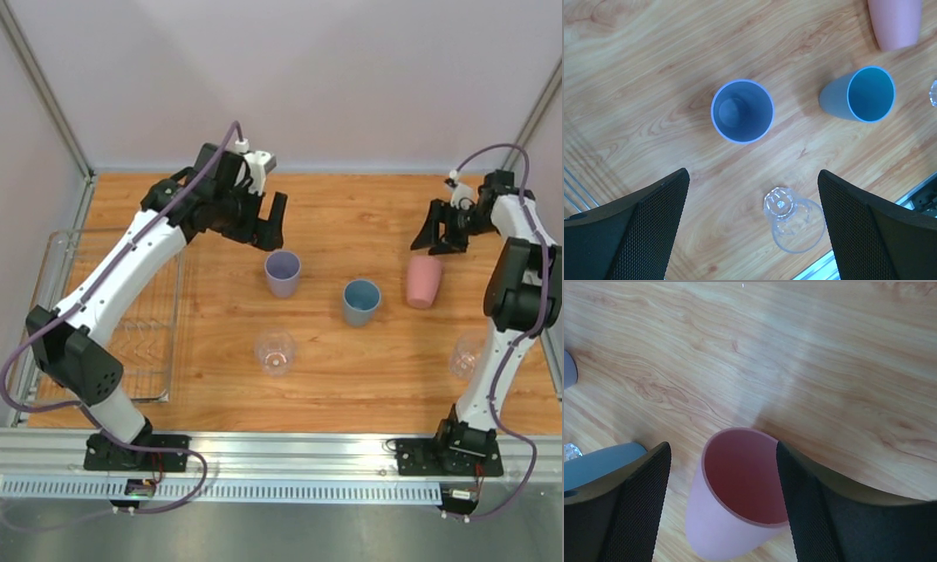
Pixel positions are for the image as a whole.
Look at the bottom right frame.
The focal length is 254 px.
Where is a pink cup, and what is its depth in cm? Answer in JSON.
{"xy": [735, 520], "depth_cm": 13.8}
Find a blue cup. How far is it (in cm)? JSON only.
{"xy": [591, 467], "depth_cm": 26.1}
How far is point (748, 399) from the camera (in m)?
0.205
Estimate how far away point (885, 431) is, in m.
0.154
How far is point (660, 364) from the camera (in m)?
0.253
